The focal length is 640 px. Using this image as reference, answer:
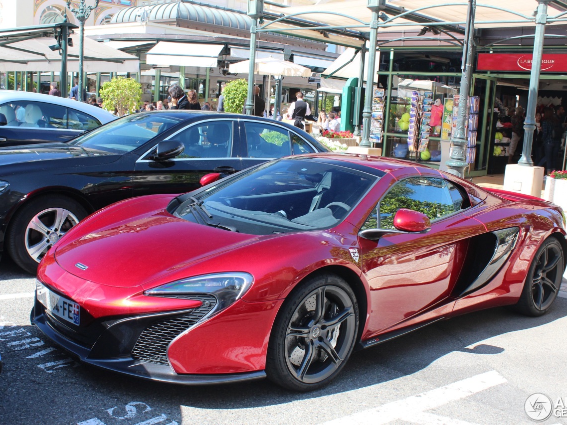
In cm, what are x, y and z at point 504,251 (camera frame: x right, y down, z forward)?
(169, 30, 487)

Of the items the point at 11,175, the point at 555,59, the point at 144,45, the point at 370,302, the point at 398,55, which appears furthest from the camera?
the point at 144,45

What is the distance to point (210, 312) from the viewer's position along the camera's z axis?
10.4 feet

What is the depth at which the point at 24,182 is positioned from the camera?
5279 millimetres

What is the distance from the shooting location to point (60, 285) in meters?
3.46

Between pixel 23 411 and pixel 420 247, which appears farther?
pixel 420 247

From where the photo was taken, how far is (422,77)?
16.1 meters

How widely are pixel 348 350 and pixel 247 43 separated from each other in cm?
2193

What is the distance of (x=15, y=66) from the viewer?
23560 mm

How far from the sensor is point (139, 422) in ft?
10.2

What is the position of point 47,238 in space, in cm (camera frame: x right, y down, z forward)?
(-204, 22, 551)

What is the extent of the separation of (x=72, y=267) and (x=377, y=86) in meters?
14.9

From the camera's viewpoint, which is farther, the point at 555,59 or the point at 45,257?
the point at 555,59

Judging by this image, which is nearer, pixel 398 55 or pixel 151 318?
pixel 151 318

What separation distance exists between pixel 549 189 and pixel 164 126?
6.65 meters

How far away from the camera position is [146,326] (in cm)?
314

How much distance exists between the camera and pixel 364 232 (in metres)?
3.93

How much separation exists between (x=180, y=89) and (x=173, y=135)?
23.6ft

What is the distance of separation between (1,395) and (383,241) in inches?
92.0

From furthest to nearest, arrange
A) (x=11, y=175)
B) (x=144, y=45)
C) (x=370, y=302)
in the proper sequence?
(x=144, y=45)
(x=11, y=175)
(x=370, y=302)

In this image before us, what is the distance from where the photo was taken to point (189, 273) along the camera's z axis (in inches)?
128

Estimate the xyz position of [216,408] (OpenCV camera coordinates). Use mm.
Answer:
(-350, 1025, 3333)

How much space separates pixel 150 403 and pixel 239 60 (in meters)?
22.1
